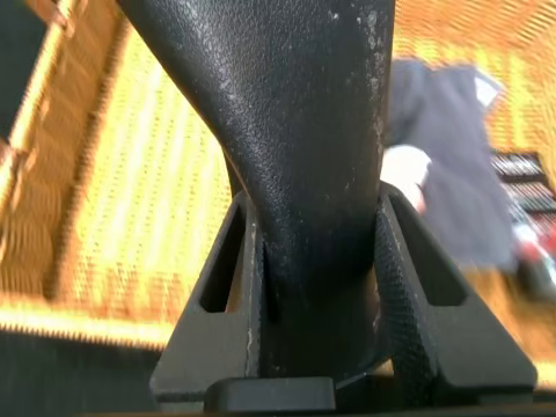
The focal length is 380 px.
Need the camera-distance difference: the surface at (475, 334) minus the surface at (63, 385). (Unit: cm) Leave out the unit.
-18.7

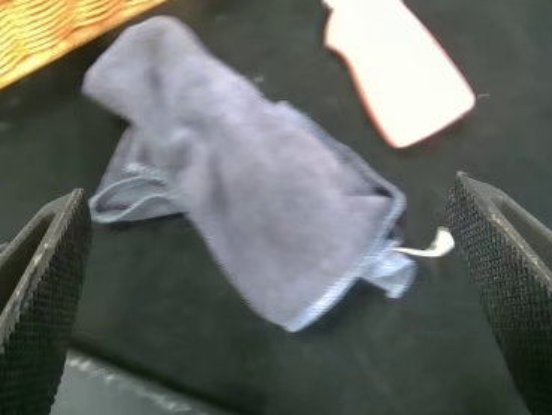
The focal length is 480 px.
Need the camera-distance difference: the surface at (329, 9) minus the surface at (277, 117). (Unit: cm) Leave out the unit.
7.8

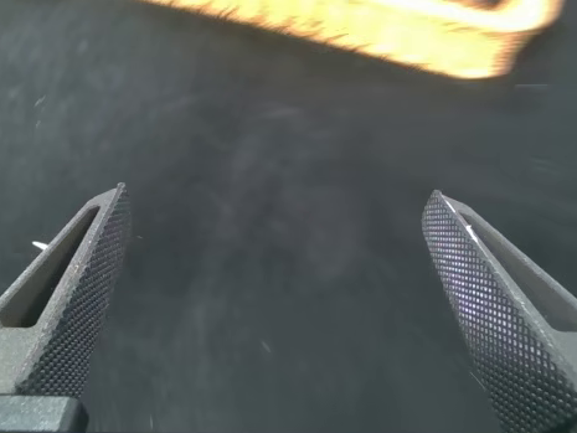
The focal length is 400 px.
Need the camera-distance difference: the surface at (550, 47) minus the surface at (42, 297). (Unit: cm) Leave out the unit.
33.4

